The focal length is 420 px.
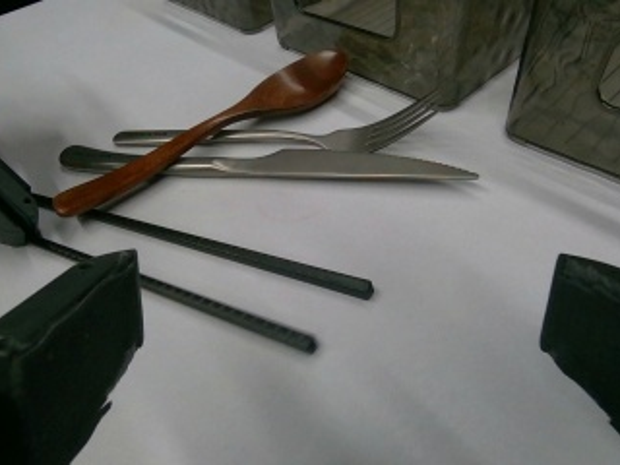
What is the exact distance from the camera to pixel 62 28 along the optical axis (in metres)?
0.400

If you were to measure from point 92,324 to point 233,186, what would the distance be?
15.3 cm

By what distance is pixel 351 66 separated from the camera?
0.260 meters

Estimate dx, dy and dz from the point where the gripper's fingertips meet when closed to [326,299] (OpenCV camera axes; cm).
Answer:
(0.1, 1.9, 5.0)

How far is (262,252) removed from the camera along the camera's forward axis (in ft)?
0.598

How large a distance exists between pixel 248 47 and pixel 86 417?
0.983 feet

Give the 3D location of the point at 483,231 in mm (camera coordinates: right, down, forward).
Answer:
(70, 0, 172)

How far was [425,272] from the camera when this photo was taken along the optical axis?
6.47 inches

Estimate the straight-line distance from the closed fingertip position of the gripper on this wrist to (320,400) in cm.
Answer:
5.5

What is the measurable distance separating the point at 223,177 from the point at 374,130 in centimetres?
8.2

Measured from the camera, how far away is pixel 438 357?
14.1 cm

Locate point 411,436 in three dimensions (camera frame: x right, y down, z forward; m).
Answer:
(0.030, 0.061, 0.127)

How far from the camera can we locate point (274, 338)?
0.153 m

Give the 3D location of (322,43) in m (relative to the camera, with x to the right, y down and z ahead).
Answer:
(0.008, -0.121, 0.268)

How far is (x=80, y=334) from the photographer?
6.1 cm

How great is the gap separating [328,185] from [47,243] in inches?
5.54

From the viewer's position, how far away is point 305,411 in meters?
0.136

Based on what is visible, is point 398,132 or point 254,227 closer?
point 254,227

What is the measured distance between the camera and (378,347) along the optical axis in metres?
0.147

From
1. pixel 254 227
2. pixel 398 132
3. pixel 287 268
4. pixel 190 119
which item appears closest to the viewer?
pixel 287 268

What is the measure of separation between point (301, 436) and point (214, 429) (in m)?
0.029

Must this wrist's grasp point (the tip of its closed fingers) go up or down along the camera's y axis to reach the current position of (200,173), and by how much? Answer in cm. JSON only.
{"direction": "up", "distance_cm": 3.8}

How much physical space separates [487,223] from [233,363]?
0.115 meters

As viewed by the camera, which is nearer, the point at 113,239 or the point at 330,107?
the point at 113,239

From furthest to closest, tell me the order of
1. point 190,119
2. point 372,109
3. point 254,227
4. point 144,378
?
point 190,119, point 372,109, point 254,227, point 144,378

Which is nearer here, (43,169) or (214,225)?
(214,225)

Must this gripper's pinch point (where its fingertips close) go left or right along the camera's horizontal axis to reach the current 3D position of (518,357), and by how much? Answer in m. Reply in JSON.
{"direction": "right", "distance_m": 0.062}
